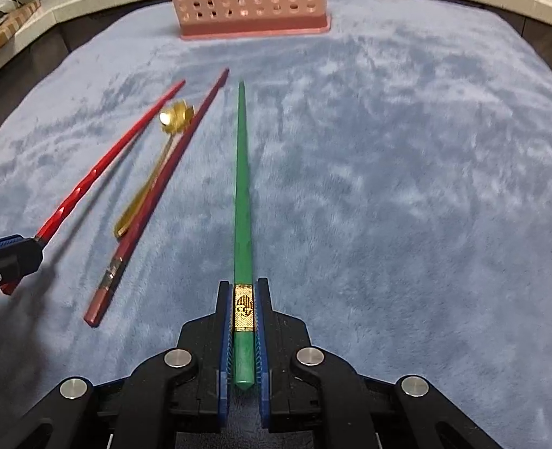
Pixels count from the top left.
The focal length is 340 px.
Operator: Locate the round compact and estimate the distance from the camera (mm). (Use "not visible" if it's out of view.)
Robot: not visible
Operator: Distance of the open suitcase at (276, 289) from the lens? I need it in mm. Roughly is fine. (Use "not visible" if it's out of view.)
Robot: not visible
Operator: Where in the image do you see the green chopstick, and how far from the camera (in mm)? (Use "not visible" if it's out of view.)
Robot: (241, 180), 186 millimeters
